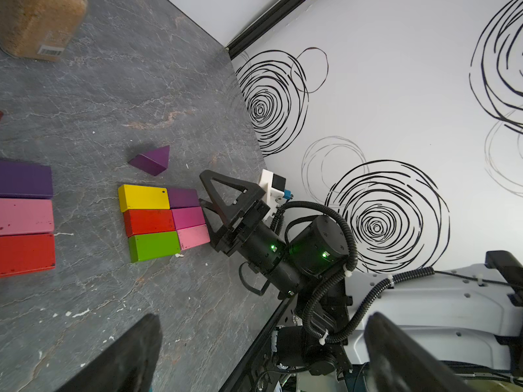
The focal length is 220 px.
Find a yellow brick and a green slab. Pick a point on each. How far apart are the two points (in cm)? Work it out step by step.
Yellow brick: at (138, 198), depth ≈ 28.1 cm
Green slab: at (149, 247), depth ≈ 27.2 cm
Offset across the image ≈ 6.0 cm
Depth offset = 28.1 - 27.2 = 0.9 cm
Total distance = √(offset across the image² + depth offset²) = √(6.0² + 0.9²) = 6.1 cm
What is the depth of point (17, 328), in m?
0.17
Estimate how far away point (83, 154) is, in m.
0.25
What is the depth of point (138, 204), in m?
0.28
